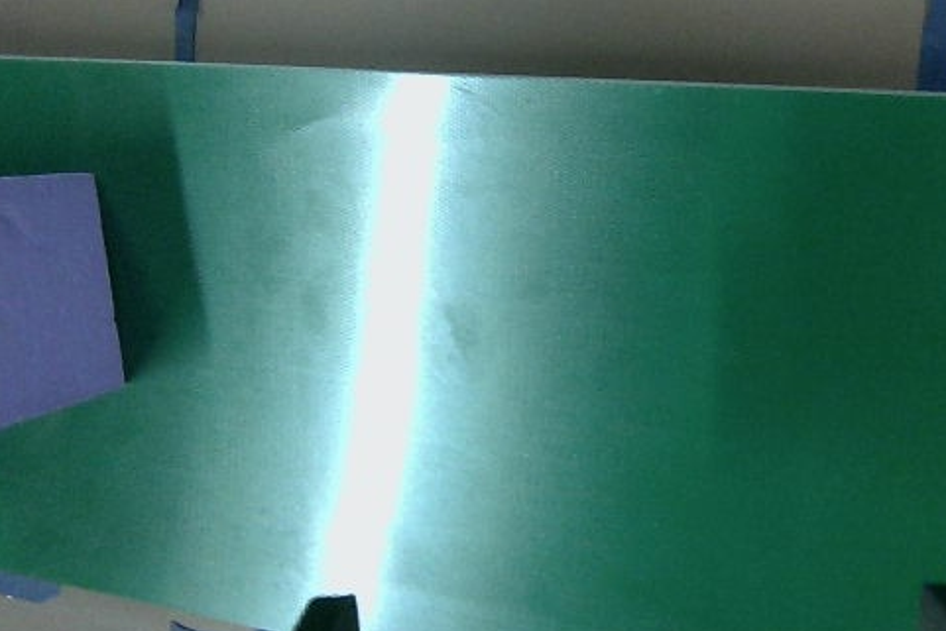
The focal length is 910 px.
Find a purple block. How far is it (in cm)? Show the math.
Location: (10, 313)
Edges: (17, 177), (28, 419)
Span in pixels = √((28 - 17)² + (419 - 177)²) = 242 px
Real span ≈ 6.0 cm
Depth = focal length · real span / span in pixels = 910 · 6.0 / 242 = 22.6 cm
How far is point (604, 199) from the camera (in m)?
0.21
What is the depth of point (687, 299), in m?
0.21
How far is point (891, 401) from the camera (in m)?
0.20
